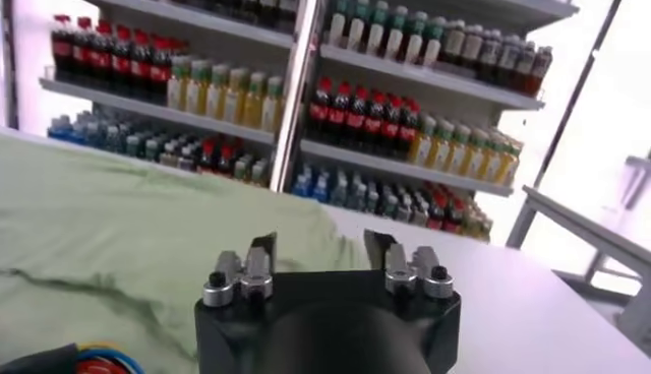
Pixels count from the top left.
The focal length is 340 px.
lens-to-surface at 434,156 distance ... 133cm
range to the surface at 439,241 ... 51cm
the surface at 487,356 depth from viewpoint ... 30cm
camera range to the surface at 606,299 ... 224cm
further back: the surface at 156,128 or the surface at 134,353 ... The surface at 156,128
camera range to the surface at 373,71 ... 152cm
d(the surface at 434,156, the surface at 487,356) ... 110cm
